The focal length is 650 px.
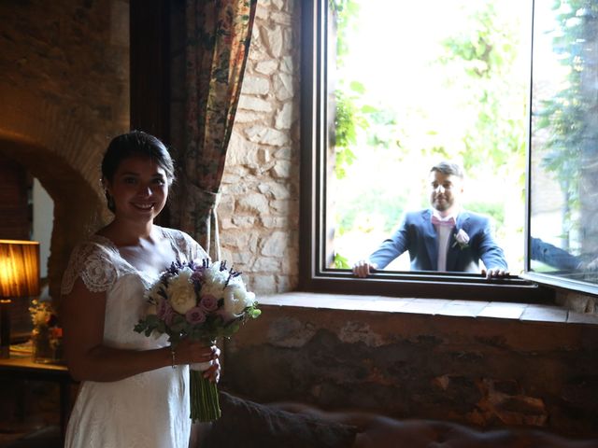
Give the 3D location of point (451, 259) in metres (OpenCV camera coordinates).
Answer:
(0.94, 0.22, 4.02)

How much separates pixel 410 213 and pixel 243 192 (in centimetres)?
132

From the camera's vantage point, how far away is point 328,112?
3.76 metres

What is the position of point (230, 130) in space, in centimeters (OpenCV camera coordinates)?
(-33, -46, 318)

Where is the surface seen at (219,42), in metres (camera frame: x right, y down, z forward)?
(-0.39, -0.88, 3.16)

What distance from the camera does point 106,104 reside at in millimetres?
5180

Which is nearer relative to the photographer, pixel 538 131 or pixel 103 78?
pixel 538 131

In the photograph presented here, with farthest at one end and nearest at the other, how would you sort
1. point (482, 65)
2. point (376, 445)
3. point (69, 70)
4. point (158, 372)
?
point (482, 65) → point (69, 70) → point (376, 445) → point (158, 372)

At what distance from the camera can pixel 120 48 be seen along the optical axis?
17.1ft

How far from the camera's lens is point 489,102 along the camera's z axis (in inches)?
307

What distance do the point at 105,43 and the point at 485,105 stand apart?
4.61 metres

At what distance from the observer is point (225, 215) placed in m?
3.44

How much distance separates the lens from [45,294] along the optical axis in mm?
9156

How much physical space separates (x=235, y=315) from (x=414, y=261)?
248 centimetres

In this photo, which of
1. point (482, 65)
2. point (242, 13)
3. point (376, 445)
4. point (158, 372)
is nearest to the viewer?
point (158, 372)

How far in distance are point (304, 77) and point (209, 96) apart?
692 millimetres

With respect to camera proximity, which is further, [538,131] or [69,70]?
[69,70]

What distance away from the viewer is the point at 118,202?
2033 millimetres

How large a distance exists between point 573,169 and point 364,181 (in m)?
5.93

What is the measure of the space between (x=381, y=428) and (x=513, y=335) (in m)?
0.69

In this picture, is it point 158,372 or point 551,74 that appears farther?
point 551,74

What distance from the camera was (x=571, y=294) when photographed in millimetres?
2988

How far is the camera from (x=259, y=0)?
11.4 ft
